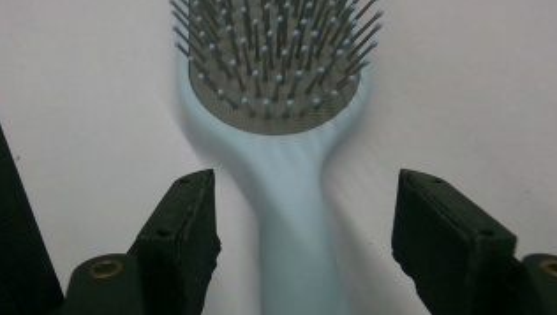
Question: How much more remote from the camera is point <27, 20> than point <59, 247>, in inches? No need to be exact. Format: JSON
Answer: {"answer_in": 2}

Question: What's nearer the camera in this picture, point <526, 247> or point <418, 65>? Format: JSON
Answer: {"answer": "point <526, 247>"}

Question: how far away is point <312, 268> from the camera in this shot
(Unit: inches) No need to be exact. Format: JSON
Answer: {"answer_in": 5}

Question: Tell me if point <323, 212> is nearer to the camera than 9 inches. Format: JSON
Answer: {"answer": true}

Question: Point <59, 247> from point <249, 132>, distance, in inches? No need to be exact. Format: JSON
Answer: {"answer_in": 3}

